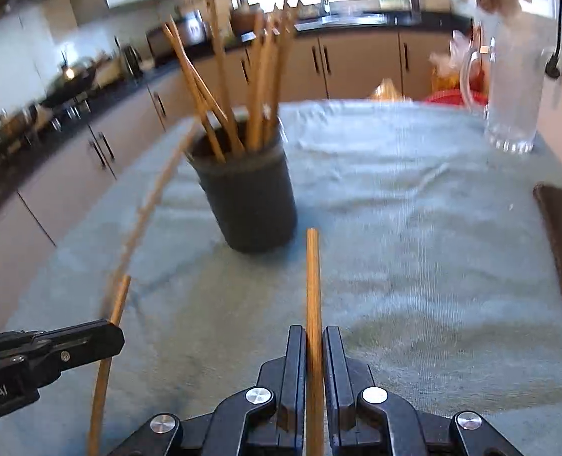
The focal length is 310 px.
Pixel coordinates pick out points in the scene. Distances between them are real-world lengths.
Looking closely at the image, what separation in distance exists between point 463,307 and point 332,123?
13.91 inches

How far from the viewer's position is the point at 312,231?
15.3cm

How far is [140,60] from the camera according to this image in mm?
1557

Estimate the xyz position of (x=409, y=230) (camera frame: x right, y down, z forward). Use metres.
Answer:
(0.115, 0.001, 0.259)

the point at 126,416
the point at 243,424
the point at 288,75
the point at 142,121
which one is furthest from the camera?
the point at 288,75

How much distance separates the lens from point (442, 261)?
22.6cm

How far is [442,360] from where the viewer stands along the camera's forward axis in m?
0.167

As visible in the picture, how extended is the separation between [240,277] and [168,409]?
0.127 metres

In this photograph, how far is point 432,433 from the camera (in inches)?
2.30

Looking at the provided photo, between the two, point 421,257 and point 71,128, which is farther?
point 71,128

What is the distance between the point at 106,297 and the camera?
0.279m

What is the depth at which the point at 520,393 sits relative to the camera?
0.130m

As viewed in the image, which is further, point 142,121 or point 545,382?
point 142,121

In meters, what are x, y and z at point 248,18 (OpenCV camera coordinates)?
(-0.220, -1.256, 1.516)

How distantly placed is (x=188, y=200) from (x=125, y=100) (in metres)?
1.070

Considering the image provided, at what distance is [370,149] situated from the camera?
376mm
